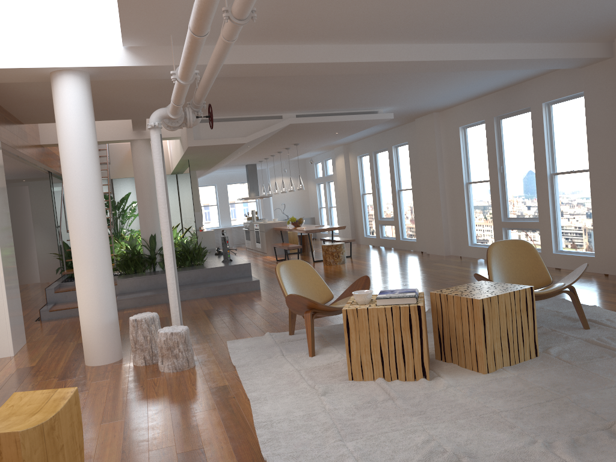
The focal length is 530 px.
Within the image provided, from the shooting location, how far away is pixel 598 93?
6.58m

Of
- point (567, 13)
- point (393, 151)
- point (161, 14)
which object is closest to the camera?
point (161, 14)

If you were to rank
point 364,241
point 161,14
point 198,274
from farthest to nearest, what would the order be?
1. point 364,241
2. point 198,274
3. point 161,14

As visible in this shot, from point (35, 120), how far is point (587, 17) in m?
6.64

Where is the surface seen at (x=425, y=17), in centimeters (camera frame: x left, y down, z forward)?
(-104, -189, 471)

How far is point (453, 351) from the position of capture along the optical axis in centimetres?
385

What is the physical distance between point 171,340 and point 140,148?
17.4 feet

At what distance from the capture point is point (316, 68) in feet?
17.9

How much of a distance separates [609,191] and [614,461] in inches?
199

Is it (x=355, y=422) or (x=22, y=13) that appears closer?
(x=355, y=422)

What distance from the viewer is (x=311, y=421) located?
310 cm

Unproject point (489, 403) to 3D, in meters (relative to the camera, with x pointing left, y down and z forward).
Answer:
(-1.06, 1.01, 3.11)

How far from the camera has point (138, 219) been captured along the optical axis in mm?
13001

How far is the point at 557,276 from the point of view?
22.7 ft

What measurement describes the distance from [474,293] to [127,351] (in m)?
3.35

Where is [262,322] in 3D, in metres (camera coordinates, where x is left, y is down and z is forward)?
(0.50, 1.01, 5.88)

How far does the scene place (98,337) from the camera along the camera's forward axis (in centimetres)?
477

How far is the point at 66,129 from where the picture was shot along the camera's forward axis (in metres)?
4.66

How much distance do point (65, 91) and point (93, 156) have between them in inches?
23.4

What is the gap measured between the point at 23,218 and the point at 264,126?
23.7ft

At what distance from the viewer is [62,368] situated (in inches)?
189

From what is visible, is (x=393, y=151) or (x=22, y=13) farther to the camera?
(x=393, y=151)

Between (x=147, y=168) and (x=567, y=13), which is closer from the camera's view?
(x=567, y=13)
